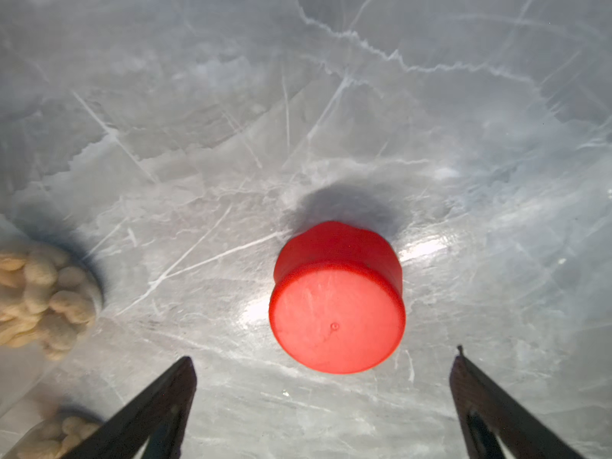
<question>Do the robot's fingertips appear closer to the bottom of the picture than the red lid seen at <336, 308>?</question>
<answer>Yes.</answer>
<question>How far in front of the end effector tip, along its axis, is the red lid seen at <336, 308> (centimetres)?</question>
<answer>Approx. 2.6 cm.</answer>
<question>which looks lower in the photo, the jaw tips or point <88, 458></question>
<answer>Point <88, 458>.</answer>
